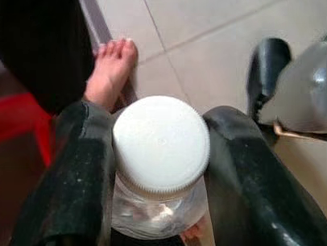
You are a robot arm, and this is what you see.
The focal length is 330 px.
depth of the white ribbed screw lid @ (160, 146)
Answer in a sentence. The camera is 8.6 cm from the white ribbed screw lid @ (160, 146).
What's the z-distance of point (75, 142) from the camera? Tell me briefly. Roughly 7.3 cm from the viewpoint.
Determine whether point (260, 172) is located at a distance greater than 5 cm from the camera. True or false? True.
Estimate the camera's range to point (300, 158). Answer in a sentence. That's 66.3 cm.
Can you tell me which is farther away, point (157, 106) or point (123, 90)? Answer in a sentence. I think point (123, 90).
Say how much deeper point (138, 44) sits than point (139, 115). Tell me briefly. 56.6 cm behind.
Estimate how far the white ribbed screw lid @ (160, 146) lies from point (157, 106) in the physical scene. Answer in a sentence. I'd say 1.1 cm.
